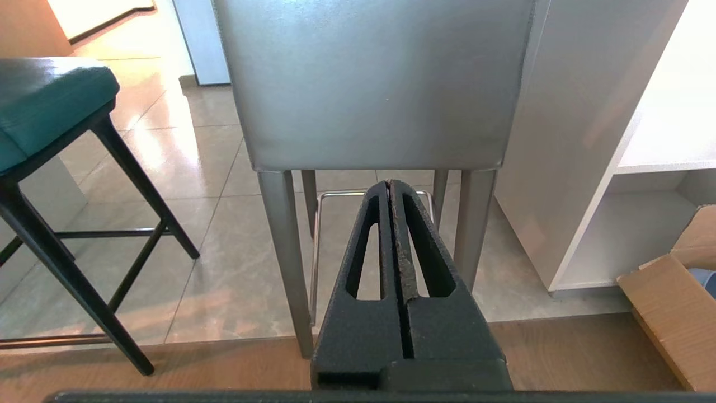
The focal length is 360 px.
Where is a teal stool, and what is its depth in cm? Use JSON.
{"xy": [58, 91], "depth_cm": 62.8}
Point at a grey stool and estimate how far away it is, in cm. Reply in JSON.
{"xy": [376, 80], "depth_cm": 44.6}
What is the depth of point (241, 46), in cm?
42.5
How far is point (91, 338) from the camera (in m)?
0.774
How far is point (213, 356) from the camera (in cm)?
86.5
